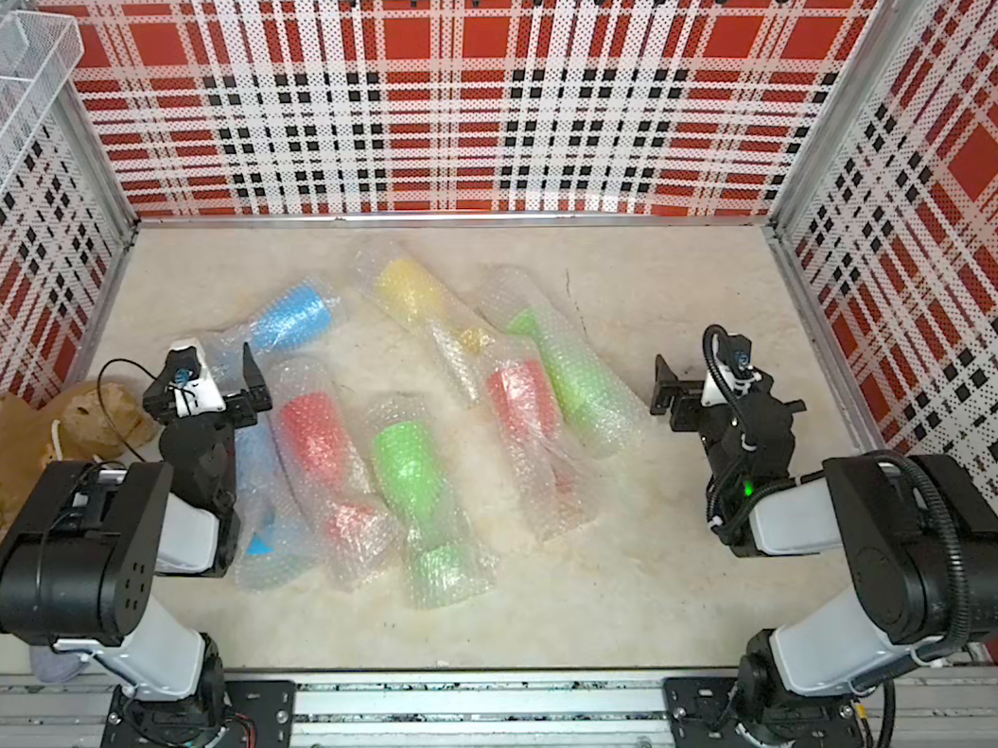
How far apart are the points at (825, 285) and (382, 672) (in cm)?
91.8
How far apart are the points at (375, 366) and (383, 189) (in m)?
0.371
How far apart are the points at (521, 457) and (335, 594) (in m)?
0.284
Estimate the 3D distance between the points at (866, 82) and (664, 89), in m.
0.280
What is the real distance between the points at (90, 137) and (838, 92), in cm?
117.3
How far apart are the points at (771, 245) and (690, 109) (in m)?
0.301
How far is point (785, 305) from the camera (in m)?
1.121
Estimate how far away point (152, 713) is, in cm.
68.6
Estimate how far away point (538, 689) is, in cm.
77.8
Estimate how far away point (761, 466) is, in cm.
72.0
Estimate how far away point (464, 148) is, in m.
1.189
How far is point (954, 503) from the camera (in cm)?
49.7
